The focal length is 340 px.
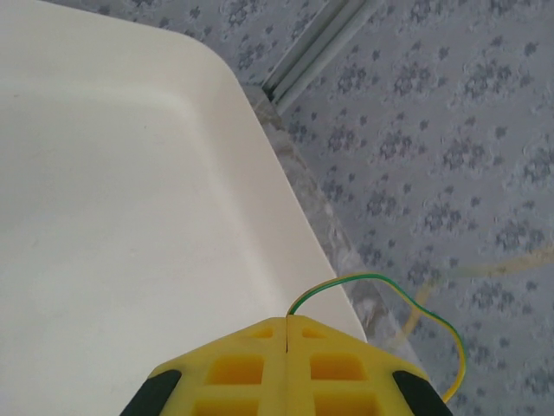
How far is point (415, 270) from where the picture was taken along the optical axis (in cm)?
48.7

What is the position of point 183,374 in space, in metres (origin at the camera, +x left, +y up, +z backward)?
(0.018, -0.031, -0.063)

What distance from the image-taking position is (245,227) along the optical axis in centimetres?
35.2

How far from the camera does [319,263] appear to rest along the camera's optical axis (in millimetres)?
301

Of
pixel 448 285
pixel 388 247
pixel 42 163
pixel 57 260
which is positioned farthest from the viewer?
pixel 388 247

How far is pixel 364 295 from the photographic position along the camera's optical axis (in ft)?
1.407

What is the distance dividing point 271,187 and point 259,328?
0.818 ft

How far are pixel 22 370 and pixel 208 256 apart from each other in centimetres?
15.4

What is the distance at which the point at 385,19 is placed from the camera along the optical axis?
440 millimetres

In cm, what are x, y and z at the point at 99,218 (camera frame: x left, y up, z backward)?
(14.6, -0.8, -27.1)

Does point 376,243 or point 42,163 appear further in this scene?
point 376,243

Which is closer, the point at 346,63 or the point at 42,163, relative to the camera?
the point at 42,163

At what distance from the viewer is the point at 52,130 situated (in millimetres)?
282

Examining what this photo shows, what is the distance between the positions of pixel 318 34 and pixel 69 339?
462mm

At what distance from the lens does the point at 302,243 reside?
12.24 inches

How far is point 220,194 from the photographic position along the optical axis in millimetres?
359

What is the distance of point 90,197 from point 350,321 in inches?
9.41
